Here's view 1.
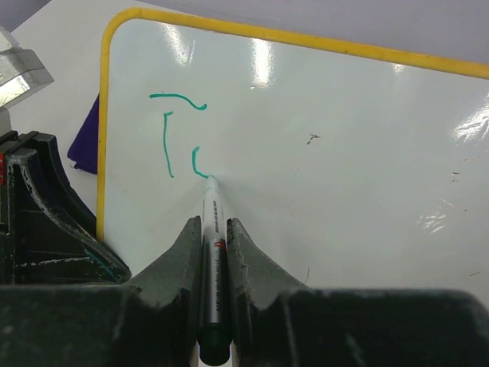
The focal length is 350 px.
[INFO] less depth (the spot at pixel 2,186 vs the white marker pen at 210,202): The white marker pen at 210,202.
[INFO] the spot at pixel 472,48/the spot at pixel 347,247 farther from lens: The spot at pixel 472,48.
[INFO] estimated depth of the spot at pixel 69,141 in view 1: 45.6 cm.
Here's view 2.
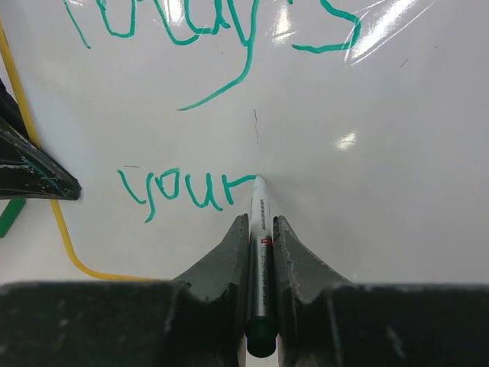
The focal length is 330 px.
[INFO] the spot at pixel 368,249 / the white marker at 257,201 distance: 10.2 cm.
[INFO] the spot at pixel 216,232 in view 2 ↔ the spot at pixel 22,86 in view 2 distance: 16.2 cm.
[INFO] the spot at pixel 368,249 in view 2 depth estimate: 22.8 cm.
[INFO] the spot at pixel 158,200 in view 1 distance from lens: 22.6 cm.
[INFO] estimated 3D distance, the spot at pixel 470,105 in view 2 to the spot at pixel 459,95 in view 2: 1.0 cm.
